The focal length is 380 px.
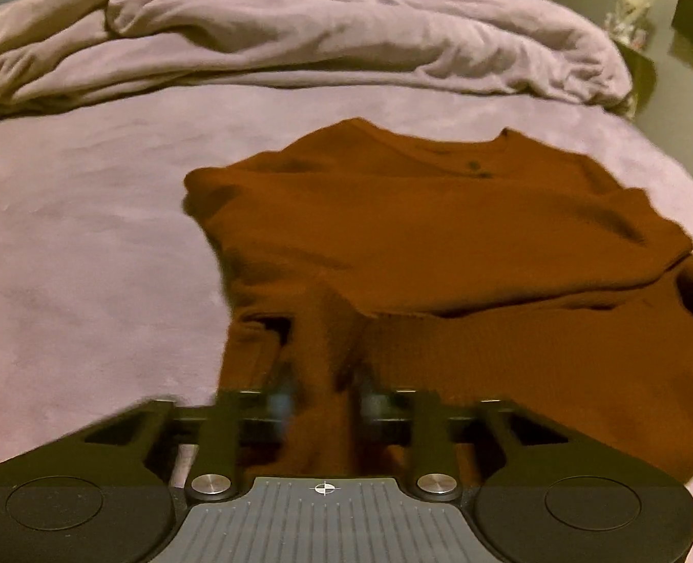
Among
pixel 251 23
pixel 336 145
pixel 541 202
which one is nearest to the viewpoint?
pixel 541 202

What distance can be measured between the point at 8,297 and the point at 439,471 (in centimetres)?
25.5

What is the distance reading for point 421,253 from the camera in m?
0.206

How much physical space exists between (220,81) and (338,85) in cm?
15.5

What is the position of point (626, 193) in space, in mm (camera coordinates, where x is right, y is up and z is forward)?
(313, 96, 334)

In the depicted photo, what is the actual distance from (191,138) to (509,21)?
25.42 inches

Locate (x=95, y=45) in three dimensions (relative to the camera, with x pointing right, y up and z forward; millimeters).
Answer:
(-360, 348, 390)

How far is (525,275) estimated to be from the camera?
0.202 meters

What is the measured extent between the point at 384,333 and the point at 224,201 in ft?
0.442

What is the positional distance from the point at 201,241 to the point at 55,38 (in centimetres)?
47.5

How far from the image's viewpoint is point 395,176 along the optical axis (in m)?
0.262

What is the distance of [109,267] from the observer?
0.203 meters

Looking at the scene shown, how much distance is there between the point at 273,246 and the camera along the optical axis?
0.192 metres

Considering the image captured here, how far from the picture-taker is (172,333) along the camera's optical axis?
7.07 inches

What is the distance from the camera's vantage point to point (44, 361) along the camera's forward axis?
151 millimetres

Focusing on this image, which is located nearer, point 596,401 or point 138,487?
point 138,487

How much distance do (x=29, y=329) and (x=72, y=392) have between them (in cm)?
5.7

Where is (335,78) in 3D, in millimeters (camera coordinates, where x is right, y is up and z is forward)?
(-11, 267, 454)

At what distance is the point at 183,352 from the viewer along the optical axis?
0.173m

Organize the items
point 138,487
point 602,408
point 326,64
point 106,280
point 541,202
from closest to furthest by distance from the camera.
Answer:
1. point 138,487
2. point 602,408
3. point 106,280
4. point 541,202
5. point 326,64

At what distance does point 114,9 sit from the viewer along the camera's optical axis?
0.391 m

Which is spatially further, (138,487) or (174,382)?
(174,382)

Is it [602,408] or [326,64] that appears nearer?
[602,408]
